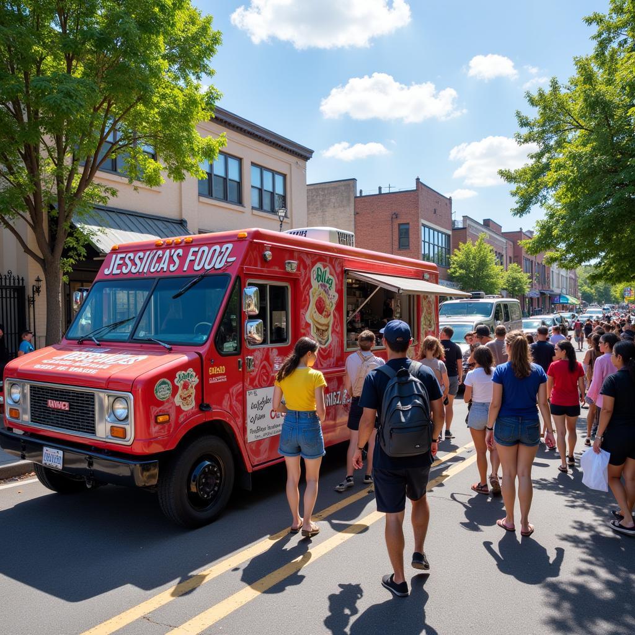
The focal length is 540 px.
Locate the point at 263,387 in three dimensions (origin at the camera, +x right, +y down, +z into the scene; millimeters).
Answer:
(-573, 745, 5781)

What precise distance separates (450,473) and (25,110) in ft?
31.6

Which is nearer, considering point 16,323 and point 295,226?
point 16,323

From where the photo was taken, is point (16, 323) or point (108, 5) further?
point (16, 323)

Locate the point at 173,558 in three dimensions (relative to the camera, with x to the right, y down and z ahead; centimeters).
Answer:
(-119, 198, 445)

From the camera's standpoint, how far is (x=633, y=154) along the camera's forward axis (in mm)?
10508

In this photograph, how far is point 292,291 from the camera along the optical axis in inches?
248

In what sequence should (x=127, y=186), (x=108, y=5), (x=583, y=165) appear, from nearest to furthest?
1. (x=108, y=5)
2. (x=583, y=165)
3. (x=127, y=186)

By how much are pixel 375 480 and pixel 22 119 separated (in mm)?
8784

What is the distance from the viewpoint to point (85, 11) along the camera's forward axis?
29.5 feet

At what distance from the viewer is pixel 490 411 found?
5.05 meters

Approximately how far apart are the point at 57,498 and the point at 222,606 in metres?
3.15

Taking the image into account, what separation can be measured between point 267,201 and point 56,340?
41.7ft

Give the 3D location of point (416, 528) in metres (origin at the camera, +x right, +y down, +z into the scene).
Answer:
(0.75, 1.60, 4.10)

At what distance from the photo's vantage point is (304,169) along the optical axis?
23031 millimetres

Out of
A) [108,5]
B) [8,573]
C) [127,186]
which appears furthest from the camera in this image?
[127,186]

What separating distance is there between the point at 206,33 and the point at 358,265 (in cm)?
662

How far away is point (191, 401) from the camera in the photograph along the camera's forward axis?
494 cm

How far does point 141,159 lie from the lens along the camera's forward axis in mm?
11047

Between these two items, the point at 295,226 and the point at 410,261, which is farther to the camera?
the point at 295,226

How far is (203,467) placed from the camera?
5.07m

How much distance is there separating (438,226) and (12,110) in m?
31.6

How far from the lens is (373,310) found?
29.7 ft
